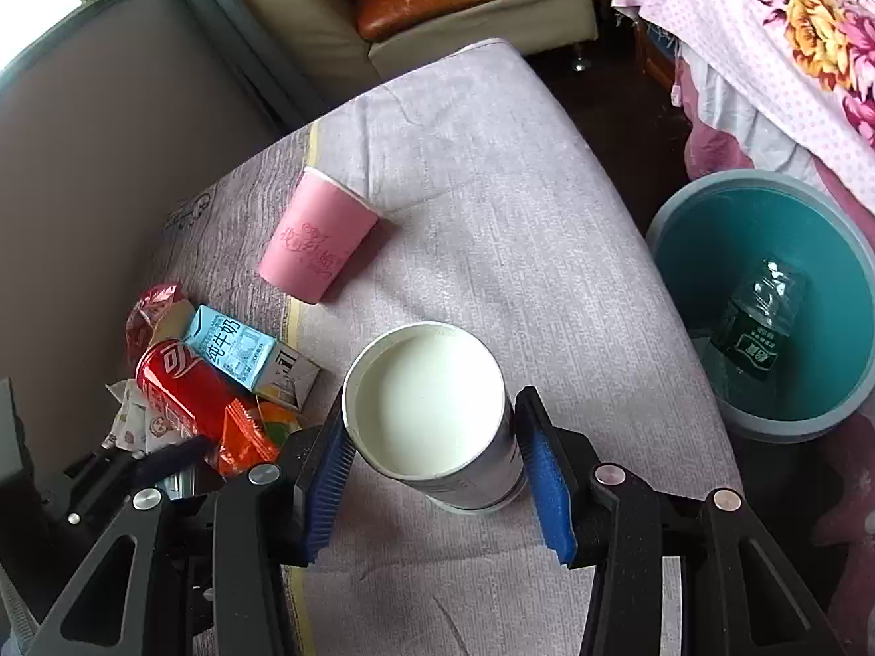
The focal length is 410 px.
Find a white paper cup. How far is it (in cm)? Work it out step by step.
Pixel: (424, 400)
Edges: (350, 436), (511, 406)
Size in pixels = sqrt((511 - 350)**2 + (436 - 406)**2) = 164 px
Actual size ~ 4.1 cm
Depth = focal length * actual size / size in pixels = 410 * 4.1 / 164 = 10.2 cm
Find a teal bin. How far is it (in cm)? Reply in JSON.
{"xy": [727, 220], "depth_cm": 31.5}
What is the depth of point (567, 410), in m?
0.204
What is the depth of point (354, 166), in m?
0.382
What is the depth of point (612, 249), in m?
0.237
